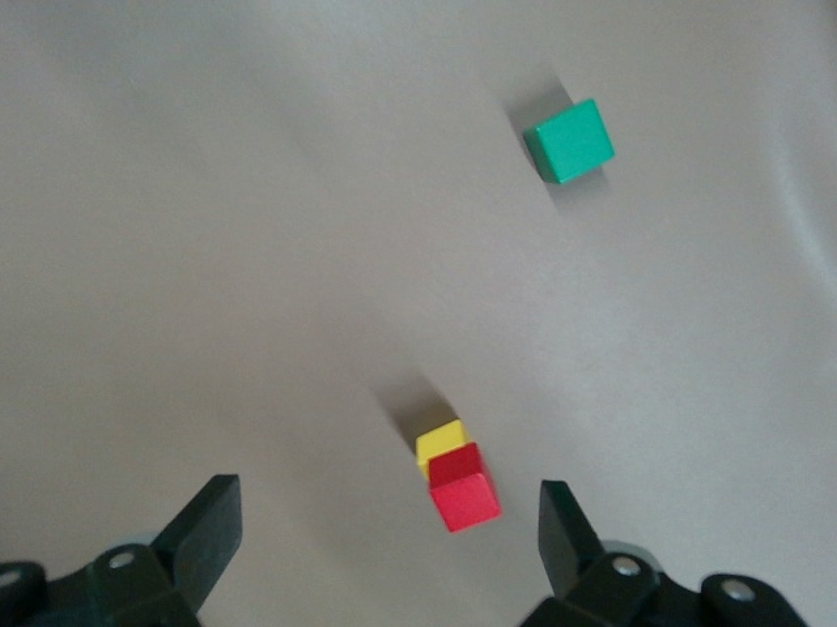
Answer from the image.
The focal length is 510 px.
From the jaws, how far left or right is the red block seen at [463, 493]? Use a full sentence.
The left-right offset of the red block seen at [463, 493] with respect to the end effector is 4.5 cm right.
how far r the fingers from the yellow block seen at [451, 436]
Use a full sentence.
Distance from the claw tips to the yellow block seen at [451, 436] is estimated at 33.9 cm.
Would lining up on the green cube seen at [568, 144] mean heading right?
Yes.
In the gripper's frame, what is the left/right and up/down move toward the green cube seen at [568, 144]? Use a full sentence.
To center the green cube seen at [568, 144] on the tool axis, the gripper moves 12.6 cm right and 18.0 cm up.
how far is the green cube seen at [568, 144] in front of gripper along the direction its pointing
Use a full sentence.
The forward distance from the fingertips along the approach axis to the green cube seen at [568, 144] is 25.3 cm.
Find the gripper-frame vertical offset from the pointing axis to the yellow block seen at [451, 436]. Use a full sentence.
In the gripper's frame, the vertical correction needed to align with the yellow block seen at [451, 436] is 8.2 cm down.
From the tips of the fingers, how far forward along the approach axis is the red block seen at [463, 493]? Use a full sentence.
Looking down the gripper's axis, the fingertips are behind the red block seen at [463, 493] by 25.8 cm.
